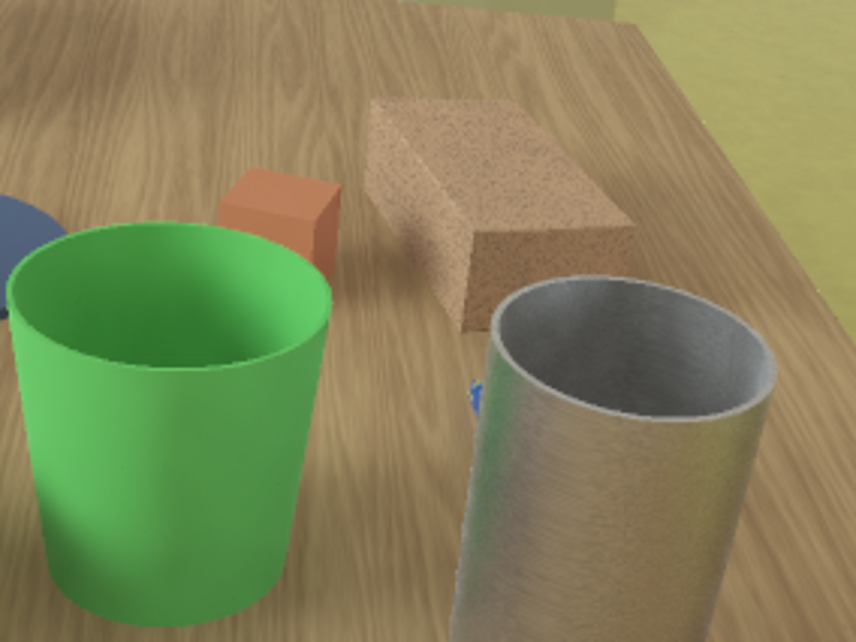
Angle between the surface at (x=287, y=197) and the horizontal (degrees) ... 0
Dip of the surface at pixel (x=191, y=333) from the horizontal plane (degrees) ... 85
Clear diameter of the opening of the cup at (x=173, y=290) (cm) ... 7.0
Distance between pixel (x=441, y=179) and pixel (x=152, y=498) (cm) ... 21.2
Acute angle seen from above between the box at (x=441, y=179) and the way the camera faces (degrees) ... 22
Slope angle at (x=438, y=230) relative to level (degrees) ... 90
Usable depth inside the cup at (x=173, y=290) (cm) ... 7.1
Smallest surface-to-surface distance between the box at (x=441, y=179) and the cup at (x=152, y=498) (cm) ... 11.7
